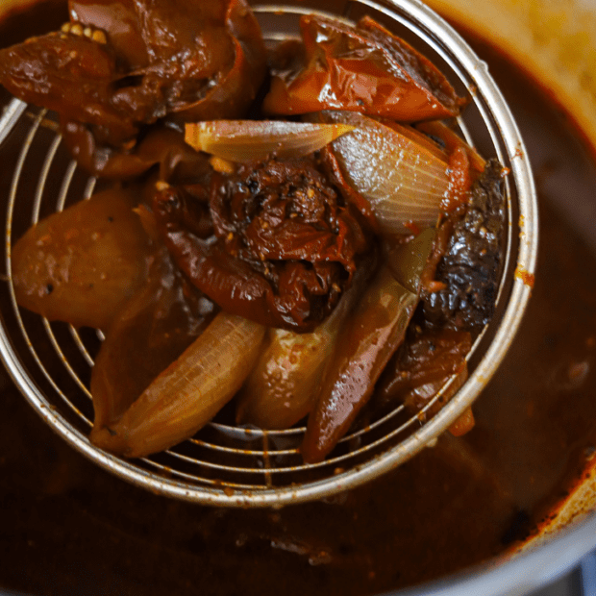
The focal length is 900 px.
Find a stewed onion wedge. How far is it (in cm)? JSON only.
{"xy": [366, 348], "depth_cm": 21.1}
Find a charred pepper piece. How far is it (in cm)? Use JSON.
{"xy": [360, 74], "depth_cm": 21.5}
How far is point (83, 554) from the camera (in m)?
0.229
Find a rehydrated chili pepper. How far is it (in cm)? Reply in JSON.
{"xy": [265, 241], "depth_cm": 20.8}
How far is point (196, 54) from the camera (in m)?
0.217
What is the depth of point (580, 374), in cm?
24.9
